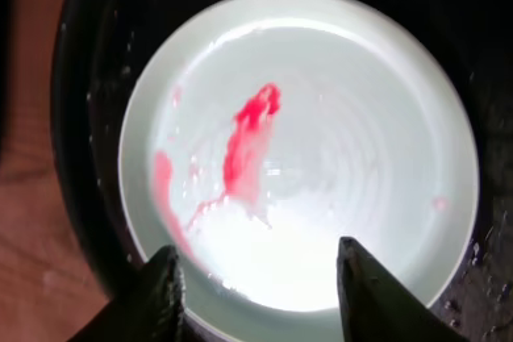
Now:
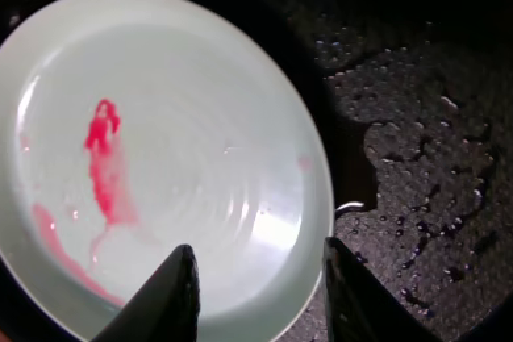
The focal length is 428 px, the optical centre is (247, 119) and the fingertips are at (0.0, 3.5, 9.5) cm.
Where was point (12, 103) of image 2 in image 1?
[183, 59]
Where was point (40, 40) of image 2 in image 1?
[239, 16]
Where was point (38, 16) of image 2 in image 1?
out of view
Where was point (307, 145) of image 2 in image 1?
[453, 191]
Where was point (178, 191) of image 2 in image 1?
[308, 187]
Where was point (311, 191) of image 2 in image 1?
[438, 231]
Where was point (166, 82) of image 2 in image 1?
[338, 90]
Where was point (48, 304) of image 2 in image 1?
[142, 244]
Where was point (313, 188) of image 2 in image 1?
[442, 230]
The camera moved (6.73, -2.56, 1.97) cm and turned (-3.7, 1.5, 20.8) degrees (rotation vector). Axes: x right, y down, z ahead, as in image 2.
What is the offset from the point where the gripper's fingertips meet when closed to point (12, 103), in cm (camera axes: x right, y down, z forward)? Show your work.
In image 1: (183, 59)
Lens distortion: small
Corrected for the turn = (183, 59) rotated by (3.7, -1.5, -20.8) degrees = (149, 60)
Disparity in x = 149 - 12 = 137 px
Pixels from centre = 149 - 247 = -98 px
Depth = (focal length × move right - pixels from centre × move ahead) / disparity = (428 × 6.73 - (-98) × 1.97) / 137 = (2880.44 - (-193.06)) / 137 = 3073.5 / 137 = 22.4 cm
Right of the camera = (x - centre x) × depth / focal length = (12 - 247) × 22.4 / 428 = -12.3 cm
Down from the camera = (y - centre y) × depth / focal length = (103 - 119) × 22.4 / 428 = -0.8 cm
From the fingertips = (right, down, depth) - fingertips = (-12.3, -0.8, 22.4) - (0.0, 3.5, 9.5) = (-12.3, -4.3, 12.9) cm
Is that point where the fingertips would close? no
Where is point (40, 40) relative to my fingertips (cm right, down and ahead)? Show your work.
In image 1: (239, 16)
Lens distortion: small
Corrected for the turn = (239, 16) rotated by (3.7, -1.5, -20.8) degrees = (186, -2)
Disparity in x = 186 - 40 = 146 px
Pixels from centre = 186 - 247 = -61 px
Depth = (focal length × move right - pixels from centre × move ahead) / disparity = (428 × 6.73 - (-61) × 1.97) / 146 = (2880.44 - (-120.17)) / 146 = 3000.61 / 146 = 20.6 cm
Right of the camera = (x - centre x) × depth / focal length = (40 - 247) × 20.6 / 428 = -10.0 cm
Down from the camera = (y - centre y) × depth / focal length = (40 - 119) × 20.6 / 428 = -3.8 cm
From the fingertips = (right, down, depth) - fingertips = (-10.0, -3.8, 20.6) - (0.0, 3.5, 9.5) = (-10.0, -7.3, 11.1) cm
Is that point where the fingertips would close? no
